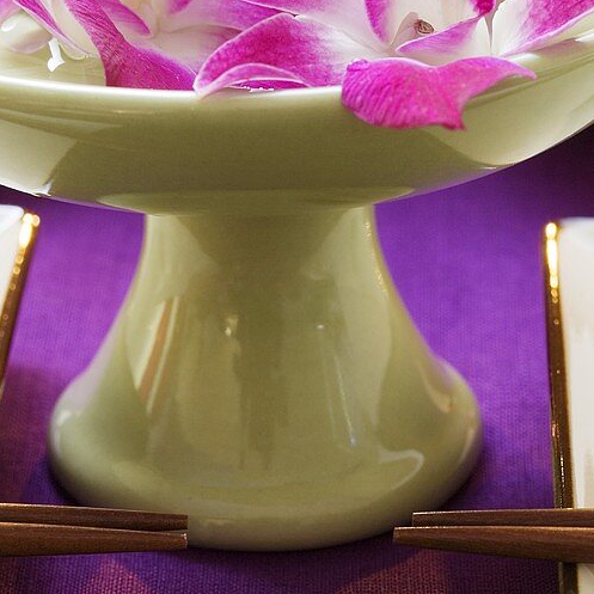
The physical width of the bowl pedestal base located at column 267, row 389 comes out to 0.061 m.
